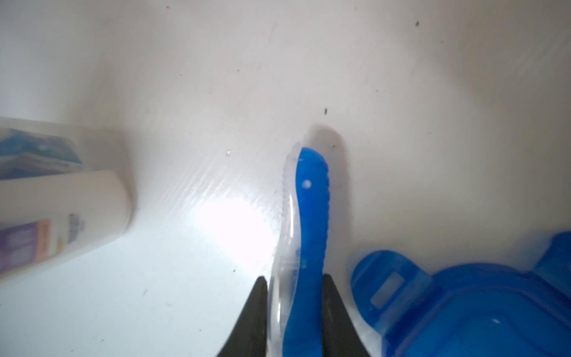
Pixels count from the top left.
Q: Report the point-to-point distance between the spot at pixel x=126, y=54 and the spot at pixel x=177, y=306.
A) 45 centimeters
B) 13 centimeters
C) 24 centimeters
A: B) 13 centimeters
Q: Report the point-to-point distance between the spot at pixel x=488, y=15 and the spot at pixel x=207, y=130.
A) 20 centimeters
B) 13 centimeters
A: B) 13 centimeters
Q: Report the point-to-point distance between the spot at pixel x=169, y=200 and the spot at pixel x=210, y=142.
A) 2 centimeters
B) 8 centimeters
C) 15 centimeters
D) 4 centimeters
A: D) 4 centimeters
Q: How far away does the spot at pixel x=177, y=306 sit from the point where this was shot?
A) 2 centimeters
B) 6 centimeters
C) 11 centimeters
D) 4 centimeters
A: C) 11 centimeters
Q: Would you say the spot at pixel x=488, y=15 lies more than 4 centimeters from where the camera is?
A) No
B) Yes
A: B) Yes
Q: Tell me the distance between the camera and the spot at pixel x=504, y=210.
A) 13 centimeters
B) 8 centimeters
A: B) 8 centimeters
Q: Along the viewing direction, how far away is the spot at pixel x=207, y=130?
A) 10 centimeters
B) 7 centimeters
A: A) 10 centimeters
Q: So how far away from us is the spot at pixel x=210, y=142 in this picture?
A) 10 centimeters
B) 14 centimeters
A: A) 10 centimeters
